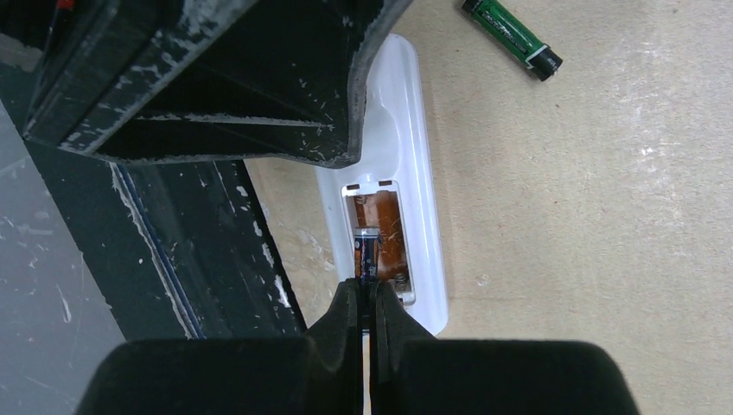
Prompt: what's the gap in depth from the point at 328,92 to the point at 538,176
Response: Around 0.070 meters

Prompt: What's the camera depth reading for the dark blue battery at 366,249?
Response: Around 0.145 meters

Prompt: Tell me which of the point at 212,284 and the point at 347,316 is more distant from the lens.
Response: The point at 212,284

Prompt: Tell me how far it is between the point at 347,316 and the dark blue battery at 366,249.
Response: Around 0.050 meters

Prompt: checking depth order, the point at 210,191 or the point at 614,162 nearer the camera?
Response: The point at 614,162

